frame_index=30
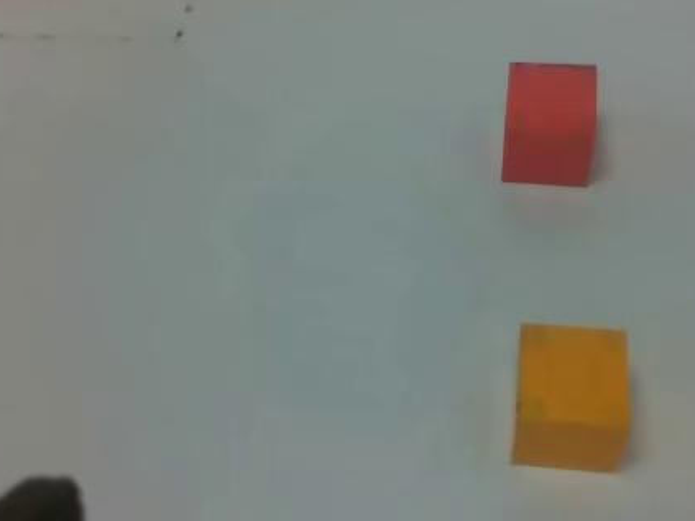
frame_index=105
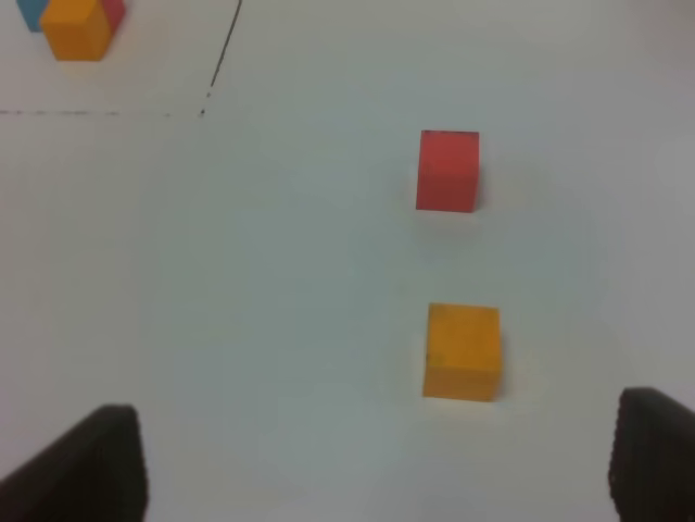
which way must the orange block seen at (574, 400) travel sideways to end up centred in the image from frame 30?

left

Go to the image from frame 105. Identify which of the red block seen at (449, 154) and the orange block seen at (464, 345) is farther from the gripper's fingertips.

the red block

